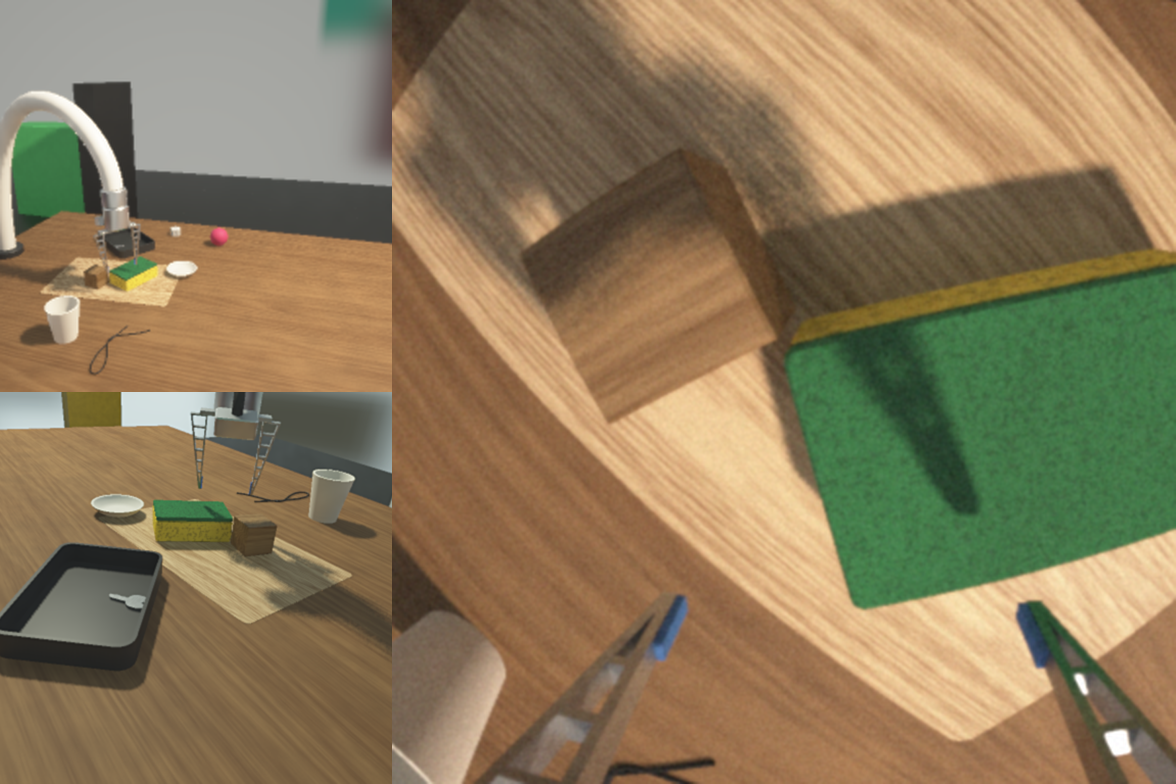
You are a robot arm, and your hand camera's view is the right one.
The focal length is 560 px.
Tell me: the cup at 416,712 or the block at 659,282, which is nearer the camera?
A. the cup B. the block
Answer: B.
Please tell me whether the sponge at 1019,420 or the point at 915,721 is farther from the camera.
A. the point at 915,721 B. the sponge at 1019,420
Answer: A.
Next: the point at 729,311 or the point at 842,560, which is closer to the camera?
A. the point at 842,560 B. the point at 729,311
Answer: B.
I'm wondering how far the sponge at 1019,420 is from the point at 842,560.
A. 0.054 meters B. 0.104 meters
Answer: A.
Distance of the point at 875,643 from the lens?
A. 0.678 meters B. 0.185 meters C. 0.354 meters D. 0.097 meters
Answer: B.
Find the distance between the cup at 416,712 and the point at 552,404.
A. 0.132 meters B. 0.316 meters C. 0.205 meters D. 0.490 meters
Answer: A.
